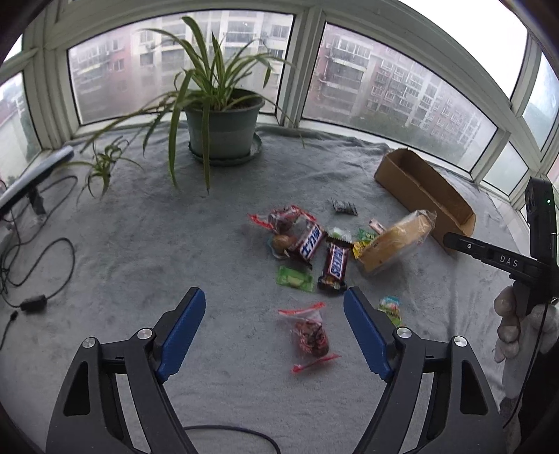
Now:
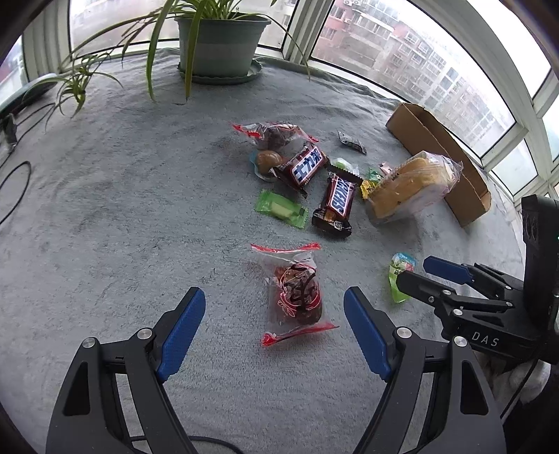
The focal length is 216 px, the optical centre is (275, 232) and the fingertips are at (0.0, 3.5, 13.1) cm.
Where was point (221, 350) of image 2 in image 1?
[265, 379]
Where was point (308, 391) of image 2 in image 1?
[326, 400]
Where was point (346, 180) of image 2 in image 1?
[341, 247]
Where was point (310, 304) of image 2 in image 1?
[320, 344]
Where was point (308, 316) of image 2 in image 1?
[320, 351]
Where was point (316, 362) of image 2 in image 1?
[329, 380]
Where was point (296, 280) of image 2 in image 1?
[310, 331]
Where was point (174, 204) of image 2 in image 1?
[218, 285]
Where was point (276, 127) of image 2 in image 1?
[284, 217]
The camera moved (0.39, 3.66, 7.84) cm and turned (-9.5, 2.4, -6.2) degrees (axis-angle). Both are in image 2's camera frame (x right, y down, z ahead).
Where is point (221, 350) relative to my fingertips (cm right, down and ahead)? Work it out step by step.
Match in image 1: (265, 379)
Lens distortion: noticeable, but triangulation still works here
With the camera's turn undone = (265, 379) rotated by (9.5, -2.4, 6.2) degrees = (245, 330)
Parallax in x = 245 − 221 = 24 px
Pixels from centre = 245 − 275 = -30 px
Depth = (focal length × move right − pixels from centre × move ahead) / parallax = (216 × 0.39 − (-30) × 7.84) / 24 = (84.24 − (-235.2)) / 24 = 319.44 / 24 = 13.3 cm
Right of the camera ≈ -3.8 cm
Down from the camera ≈ 8.4 cm
Offset = (right, down, depth) − fingertips = (-3.8, 8.4, 13.3) − (0.0, 3.5, 13.1) = (-3.8, 4.9, 0.2) cm
Would closing now pinch that exact spot? no
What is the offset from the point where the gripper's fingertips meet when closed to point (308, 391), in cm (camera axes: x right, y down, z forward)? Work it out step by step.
Match in image 1: (326, 400)
Lens distortion: too large to triangulate
Depth by eye ≈ 12.6 cm
Right of the camera ≈ 2.4 cm
Down from the camera ≈ 11.8 cm
Offset = (right, down, depth) − fingertips = (2.4, 11.8, 12.6) − (0.0, 3.5, 13.1) = (2.4, 8.3, -0.5) cm
Would closing now pinch that exact spot? no
